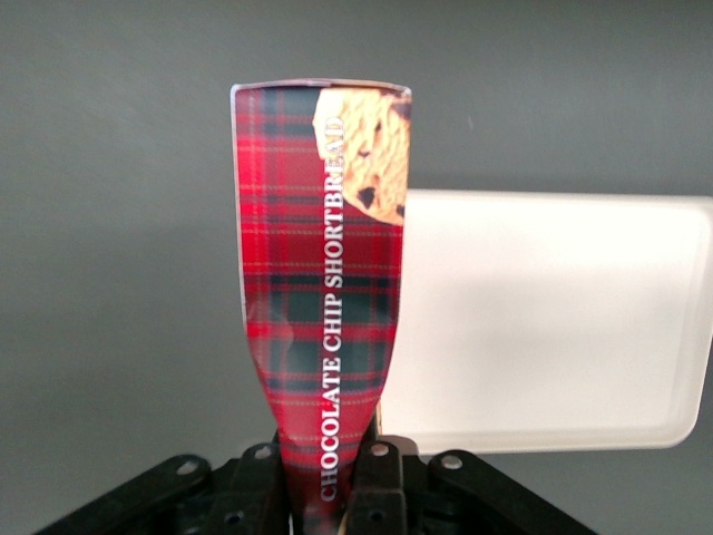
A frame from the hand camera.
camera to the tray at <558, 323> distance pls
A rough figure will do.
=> 43 centimeters
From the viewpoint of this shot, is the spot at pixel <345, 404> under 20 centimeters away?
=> yes
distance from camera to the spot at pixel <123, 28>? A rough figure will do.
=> 35 centimeters
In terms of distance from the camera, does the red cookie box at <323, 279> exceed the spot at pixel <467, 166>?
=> no
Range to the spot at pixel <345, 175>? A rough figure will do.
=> 10 centimeters
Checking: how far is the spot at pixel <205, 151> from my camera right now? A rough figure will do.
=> 37 centimeters
